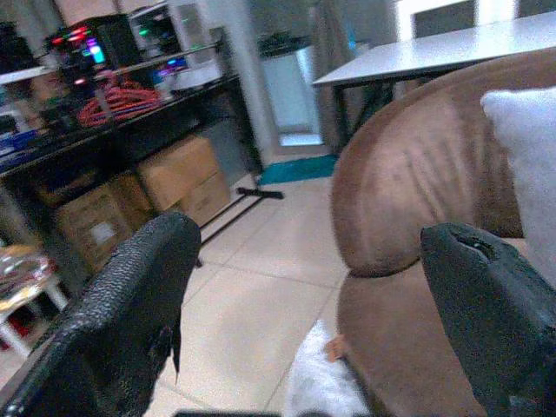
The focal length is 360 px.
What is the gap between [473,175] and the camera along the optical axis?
76.1cm

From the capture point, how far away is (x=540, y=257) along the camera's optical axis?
379mm

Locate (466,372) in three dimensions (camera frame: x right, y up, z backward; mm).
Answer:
(42, -37, -80)

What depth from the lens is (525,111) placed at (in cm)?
37.0

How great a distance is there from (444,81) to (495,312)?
33.84 inches

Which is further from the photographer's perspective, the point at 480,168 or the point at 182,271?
the point at 480,168

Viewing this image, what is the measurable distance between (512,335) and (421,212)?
0.743 meters

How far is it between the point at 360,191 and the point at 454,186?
0.223 metres

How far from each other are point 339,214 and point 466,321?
2.168 feet

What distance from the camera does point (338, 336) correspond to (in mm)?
691

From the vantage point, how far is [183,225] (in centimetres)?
8.7

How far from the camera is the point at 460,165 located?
0.761 m

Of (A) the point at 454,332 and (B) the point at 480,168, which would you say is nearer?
(A) the point at 454,332

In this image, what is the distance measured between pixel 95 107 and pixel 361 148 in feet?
3.856

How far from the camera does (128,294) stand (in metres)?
0.063

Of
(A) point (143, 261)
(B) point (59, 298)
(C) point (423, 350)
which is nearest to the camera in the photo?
(A) point (143, 261)

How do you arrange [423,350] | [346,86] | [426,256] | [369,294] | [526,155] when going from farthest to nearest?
[346,86]
[369,294]
[423,350]
[526,155]
[426,256]

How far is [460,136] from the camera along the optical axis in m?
0.757

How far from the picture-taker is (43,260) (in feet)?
4.389

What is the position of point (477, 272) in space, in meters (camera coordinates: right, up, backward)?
(0.040, -0.013, -0.074)

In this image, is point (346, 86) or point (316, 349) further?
point (346, 86)

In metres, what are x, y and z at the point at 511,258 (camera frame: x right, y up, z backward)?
(0.045, -0.010, -0.069)

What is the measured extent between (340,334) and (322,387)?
0.374 ft
